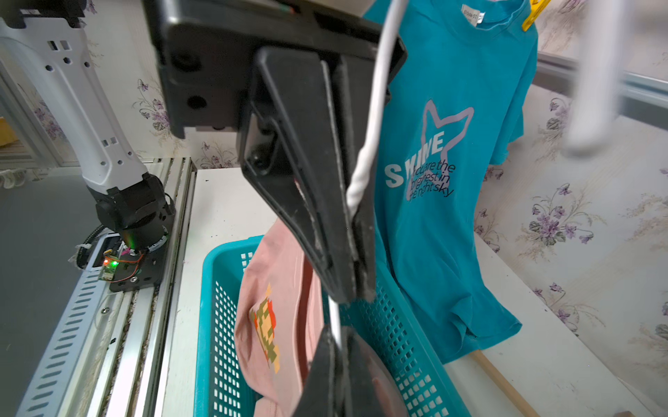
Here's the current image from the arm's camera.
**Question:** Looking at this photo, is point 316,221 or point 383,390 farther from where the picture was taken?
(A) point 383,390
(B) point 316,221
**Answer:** (A)

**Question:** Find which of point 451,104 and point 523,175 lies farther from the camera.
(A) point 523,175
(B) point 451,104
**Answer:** (A)

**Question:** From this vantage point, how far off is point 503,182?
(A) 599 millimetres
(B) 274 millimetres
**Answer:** (A)

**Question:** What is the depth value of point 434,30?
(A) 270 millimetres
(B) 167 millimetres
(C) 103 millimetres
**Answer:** (A)

